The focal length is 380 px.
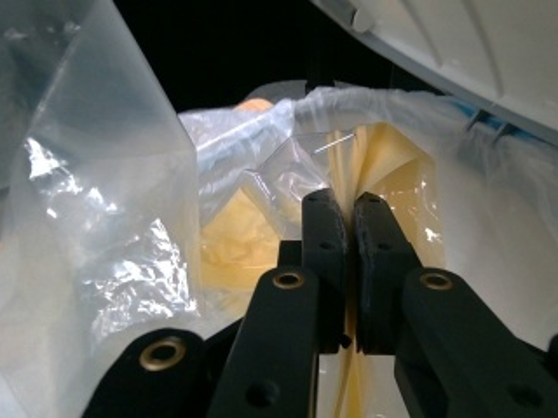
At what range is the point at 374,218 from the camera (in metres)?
0.094

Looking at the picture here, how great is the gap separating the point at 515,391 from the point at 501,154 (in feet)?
0.468

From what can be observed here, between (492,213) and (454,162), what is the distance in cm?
3.1

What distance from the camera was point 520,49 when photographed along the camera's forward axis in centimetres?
11.2

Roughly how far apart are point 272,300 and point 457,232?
0.156m

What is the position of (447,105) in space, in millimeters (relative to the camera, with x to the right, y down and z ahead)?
(85, -52, 184)

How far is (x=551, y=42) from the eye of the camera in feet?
0.319

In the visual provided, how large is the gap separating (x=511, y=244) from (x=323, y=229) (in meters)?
0.123

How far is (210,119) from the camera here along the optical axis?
212mm

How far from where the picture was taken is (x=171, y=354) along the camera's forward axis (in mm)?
62

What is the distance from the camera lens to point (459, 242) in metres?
0.191

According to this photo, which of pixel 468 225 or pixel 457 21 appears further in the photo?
pixel 468 225

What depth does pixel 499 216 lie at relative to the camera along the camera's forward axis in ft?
0.560

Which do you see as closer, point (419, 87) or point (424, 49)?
point (424, 49)

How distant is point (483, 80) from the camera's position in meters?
0.154

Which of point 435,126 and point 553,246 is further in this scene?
point 435,126

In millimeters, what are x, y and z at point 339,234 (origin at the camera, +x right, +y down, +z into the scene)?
(14, 6, 88)
